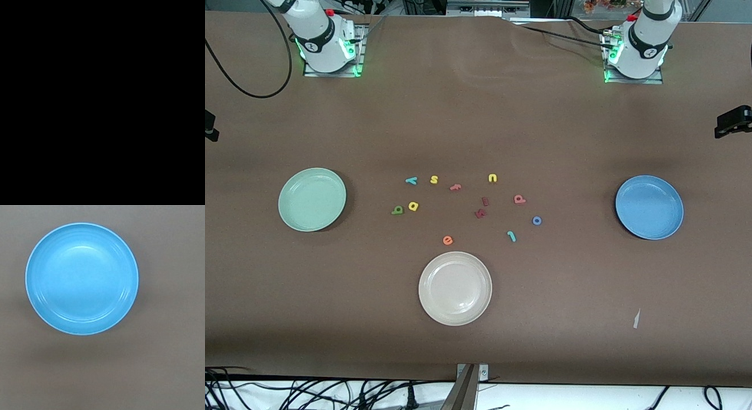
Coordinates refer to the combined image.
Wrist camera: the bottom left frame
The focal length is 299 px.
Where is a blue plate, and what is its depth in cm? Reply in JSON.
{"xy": [82, 279], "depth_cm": 53.4}
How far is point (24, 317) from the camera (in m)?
0.560
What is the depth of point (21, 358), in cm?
58.4
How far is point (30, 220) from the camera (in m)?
0.509
